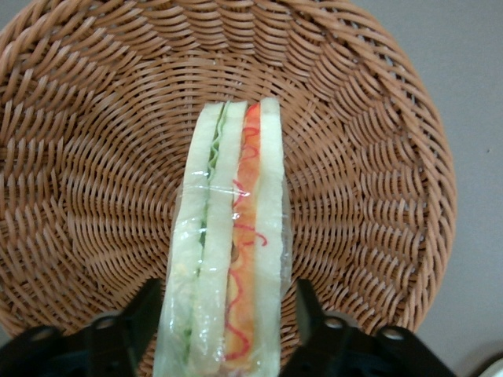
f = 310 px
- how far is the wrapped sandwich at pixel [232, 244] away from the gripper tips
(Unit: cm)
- 4.3 centimeters
